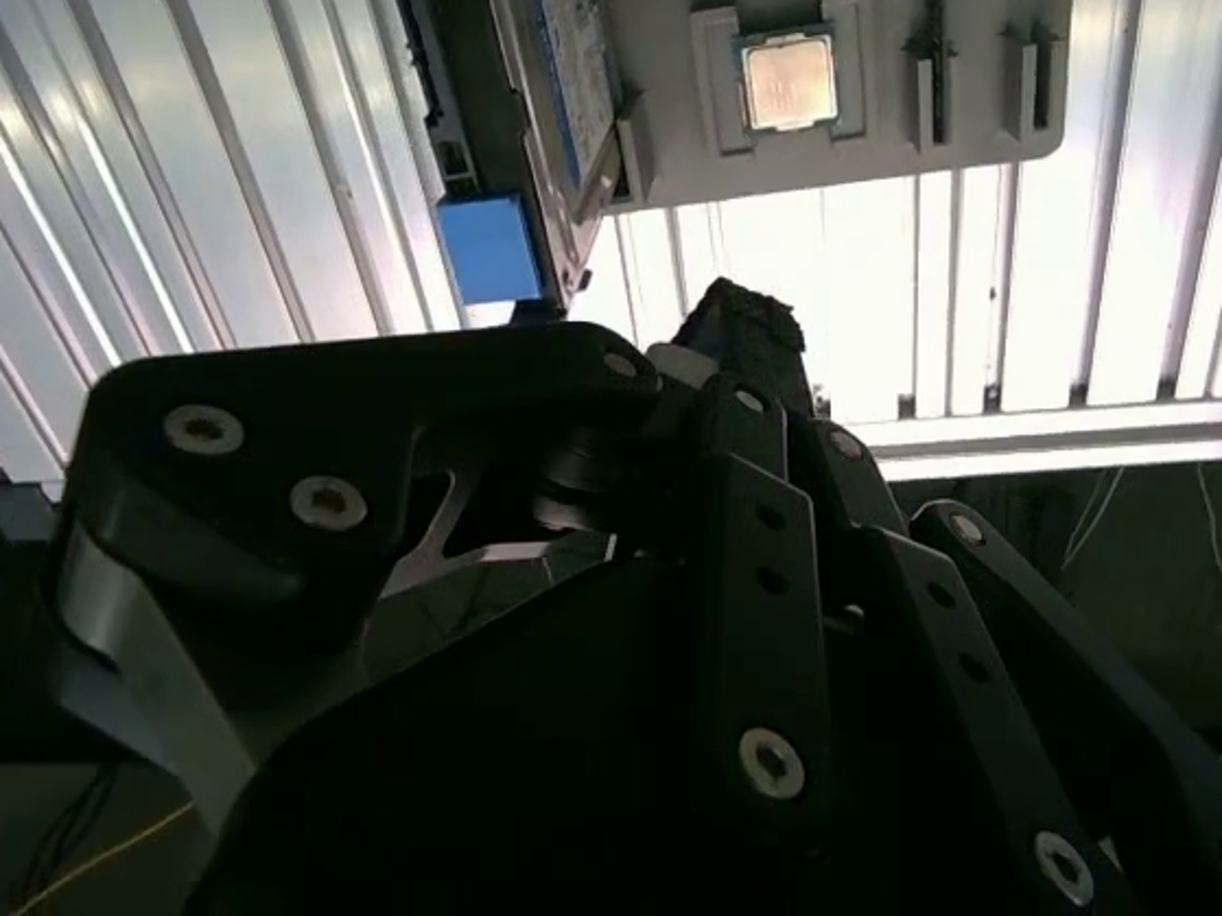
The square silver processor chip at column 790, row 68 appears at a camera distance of 31.5 centimetres.
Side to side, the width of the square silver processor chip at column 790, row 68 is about 3.4 centimetres.
